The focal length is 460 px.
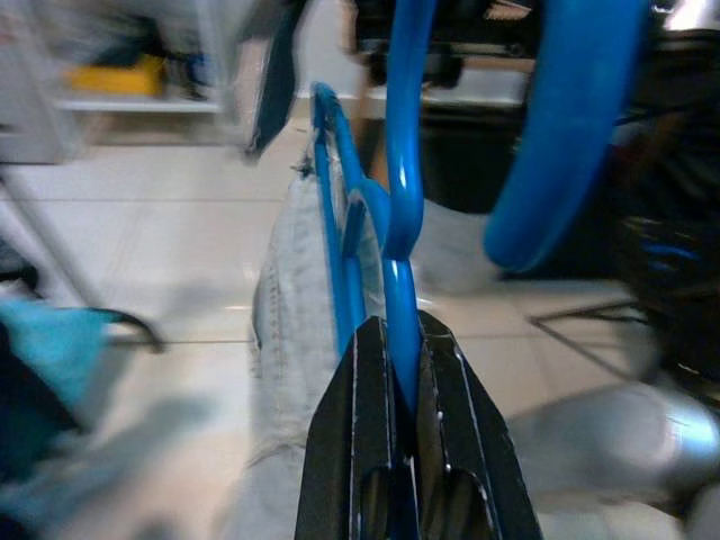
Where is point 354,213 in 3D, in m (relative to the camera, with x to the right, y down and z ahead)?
(-0.002, -0.017, 0.140)

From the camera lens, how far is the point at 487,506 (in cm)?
6.2

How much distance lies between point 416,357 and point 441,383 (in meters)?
0.010

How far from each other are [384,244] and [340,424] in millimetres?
40

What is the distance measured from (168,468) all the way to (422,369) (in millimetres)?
987

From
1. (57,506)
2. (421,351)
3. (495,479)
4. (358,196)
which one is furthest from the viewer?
(57,506)

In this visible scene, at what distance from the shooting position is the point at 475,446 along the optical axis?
0.067 meters

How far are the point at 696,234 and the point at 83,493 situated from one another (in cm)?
129.6

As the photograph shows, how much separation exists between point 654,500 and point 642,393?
8.8 centimetres

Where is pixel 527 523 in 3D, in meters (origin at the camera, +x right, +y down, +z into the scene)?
(0.022, 0.035, 0.061)

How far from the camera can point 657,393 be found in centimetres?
34.7

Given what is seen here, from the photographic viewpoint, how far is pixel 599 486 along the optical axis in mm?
372

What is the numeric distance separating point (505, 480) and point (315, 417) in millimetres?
31

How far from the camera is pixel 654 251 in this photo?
2.903 feet

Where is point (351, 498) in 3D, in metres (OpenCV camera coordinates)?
(-0.002, 0.032, 0.062)

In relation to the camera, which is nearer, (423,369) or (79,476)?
(423,369)

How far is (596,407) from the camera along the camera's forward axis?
0.374 meters

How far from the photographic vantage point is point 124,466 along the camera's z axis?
900 millimetres

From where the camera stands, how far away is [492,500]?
0.062 m

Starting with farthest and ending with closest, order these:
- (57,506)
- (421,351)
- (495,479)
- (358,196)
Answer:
(57,506), (358,196), (421,351), (495,479)

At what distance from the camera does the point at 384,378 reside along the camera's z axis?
0.256 ft

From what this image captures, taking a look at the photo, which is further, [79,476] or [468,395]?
[79,476]

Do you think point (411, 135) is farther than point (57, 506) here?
No
